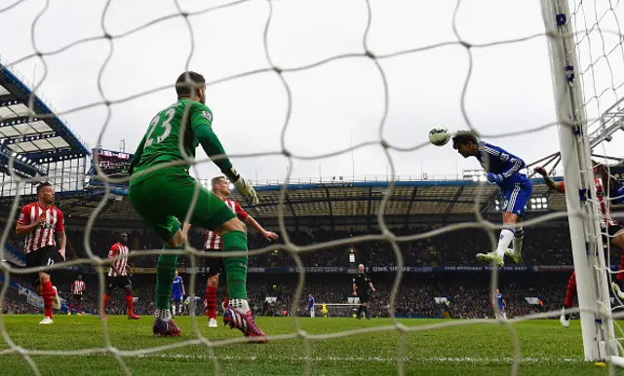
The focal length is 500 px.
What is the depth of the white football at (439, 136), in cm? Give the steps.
Edges: (428, 136), (450, 136)
Real size: about 21.1 cm
Size in pixels = 450 - 428 = 22 px
Depth = focal length * real size / size in pixels = 500 * 21.1 / 22 = 479.5 cm
